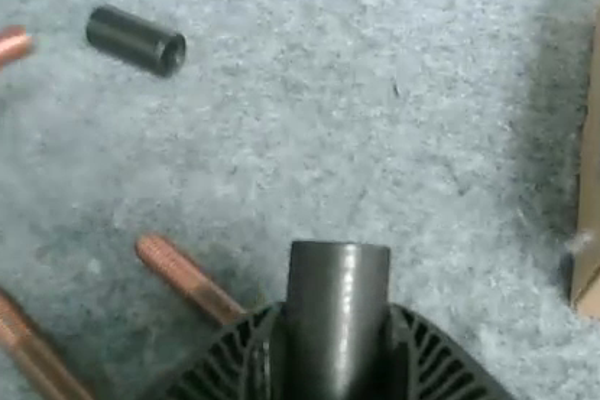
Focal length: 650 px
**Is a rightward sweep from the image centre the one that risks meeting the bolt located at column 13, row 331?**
no

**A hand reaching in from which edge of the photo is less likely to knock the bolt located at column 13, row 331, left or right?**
right

